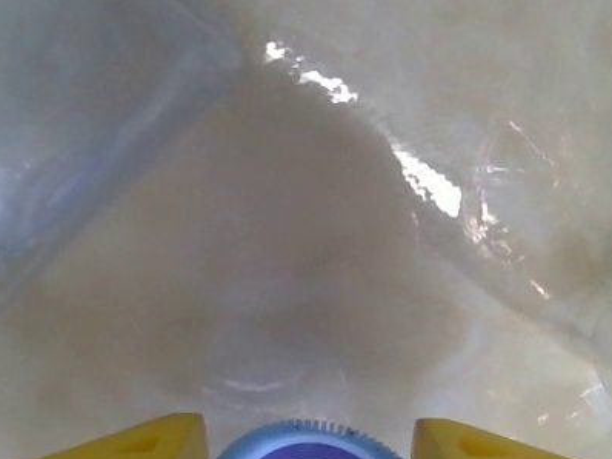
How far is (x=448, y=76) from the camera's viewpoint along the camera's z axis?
87mm

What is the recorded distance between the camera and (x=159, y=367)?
0.10m

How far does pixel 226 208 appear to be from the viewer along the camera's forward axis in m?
0.09

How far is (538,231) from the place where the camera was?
0.10 m

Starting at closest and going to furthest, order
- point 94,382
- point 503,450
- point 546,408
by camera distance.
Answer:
point 503,450 → point 94,382 → point 546,408

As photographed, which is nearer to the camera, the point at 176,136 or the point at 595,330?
the point at 176,136

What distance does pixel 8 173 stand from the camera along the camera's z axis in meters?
0.08

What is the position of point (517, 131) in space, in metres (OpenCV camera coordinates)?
(0.033, -0.015, 0.093)

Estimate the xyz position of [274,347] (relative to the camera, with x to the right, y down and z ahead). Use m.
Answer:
(-0.005, 0.020, 0.103)

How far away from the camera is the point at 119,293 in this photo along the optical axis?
0.306ft

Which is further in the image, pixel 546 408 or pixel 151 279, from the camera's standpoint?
pixel 546 408

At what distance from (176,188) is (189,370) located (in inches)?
1.28

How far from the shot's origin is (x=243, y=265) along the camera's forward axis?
3.74 inches

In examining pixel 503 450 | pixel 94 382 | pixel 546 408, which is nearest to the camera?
pixel 503 450

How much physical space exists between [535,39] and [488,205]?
0.086ft

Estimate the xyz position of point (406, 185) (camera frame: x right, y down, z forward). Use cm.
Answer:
(1.6, -0.7, 9.4)

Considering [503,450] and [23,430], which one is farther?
[23,430]

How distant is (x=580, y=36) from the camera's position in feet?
0.29

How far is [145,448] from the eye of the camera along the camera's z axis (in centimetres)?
8.1

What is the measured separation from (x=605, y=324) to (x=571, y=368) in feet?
0.04

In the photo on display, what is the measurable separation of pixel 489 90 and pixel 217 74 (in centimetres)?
4.0

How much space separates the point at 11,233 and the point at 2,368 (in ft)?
0.08
